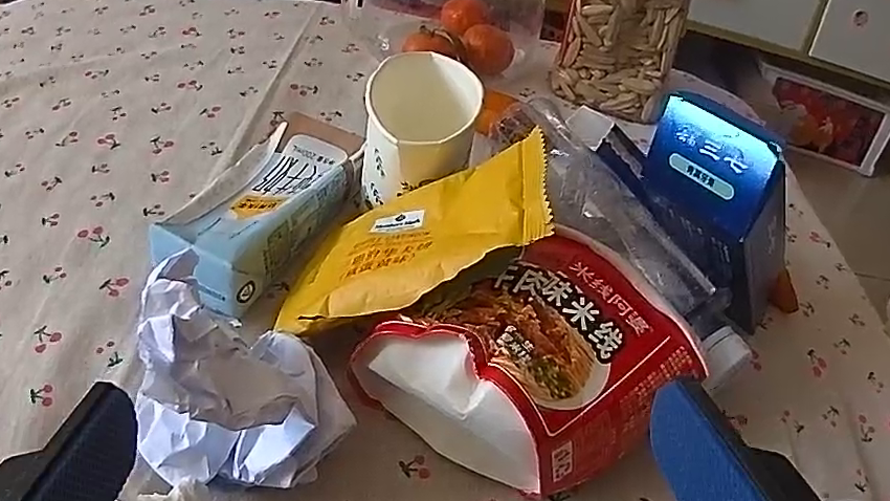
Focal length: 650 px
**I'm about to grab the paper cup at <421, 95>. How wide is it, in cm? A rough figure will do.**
Something like 5 centimeters.

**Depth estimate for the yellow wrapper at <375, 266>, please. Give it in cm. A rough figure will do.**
The camera is 24 centimeters from the yellow wrapper at <375, 266>.

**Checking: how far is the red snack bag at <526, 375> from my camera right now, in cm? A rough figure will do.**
The camera is 20 centimeters from the red snack bag at <526, 375>.

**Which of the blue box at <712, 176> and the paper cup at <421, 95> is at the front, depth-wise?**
It's the blue box.

